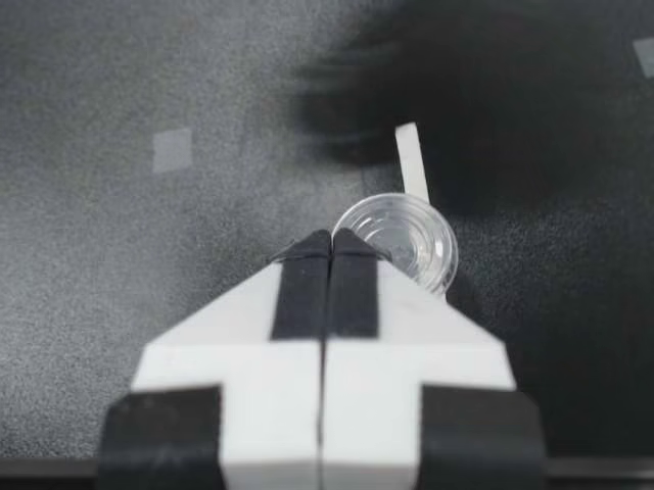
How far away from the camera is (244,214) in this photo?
28.8 cm

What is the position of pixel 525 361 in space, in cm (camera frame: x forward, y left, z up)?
(24.0, -7.4, -4.0)

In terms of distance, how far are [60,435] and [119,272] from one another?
7.3 centimetres

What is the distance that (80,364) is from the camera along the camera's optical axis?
27.8cm

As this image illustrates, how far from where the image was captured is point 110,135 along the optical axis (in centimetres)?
32.0

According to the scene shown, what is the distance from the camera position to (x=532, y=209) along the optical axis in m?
0.261

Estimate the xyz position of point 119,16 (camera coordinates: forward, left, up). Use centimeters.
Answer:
(34.6, 10.9, 12.7)

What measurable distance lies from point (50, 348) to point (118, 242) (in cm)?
5.5

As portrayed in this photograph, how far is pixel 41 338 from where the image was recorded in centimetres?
28.7

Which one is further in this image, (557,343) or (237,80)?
(237,80)

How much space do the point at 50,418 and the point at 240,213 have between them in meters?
0.117

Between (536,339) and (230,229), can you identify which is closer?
(536,339)

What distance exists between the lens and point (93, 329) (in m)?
0.283

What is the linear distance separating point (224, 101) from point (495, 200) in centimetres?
13.7

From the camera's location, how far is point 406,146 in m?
0.284

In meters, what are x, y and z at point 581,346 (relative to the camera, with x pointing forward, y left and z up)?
(0.238, -0.094, -0.034)

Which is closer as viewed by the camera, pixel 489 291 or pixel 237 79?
pixel 489 291

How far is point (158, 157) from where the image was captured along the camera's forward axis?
309 millimetres

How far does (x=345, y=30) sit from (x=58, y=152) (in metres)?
0.153

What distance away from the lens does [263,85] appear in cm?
31.1

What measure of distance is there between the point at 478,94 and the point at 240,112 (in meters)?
0.110
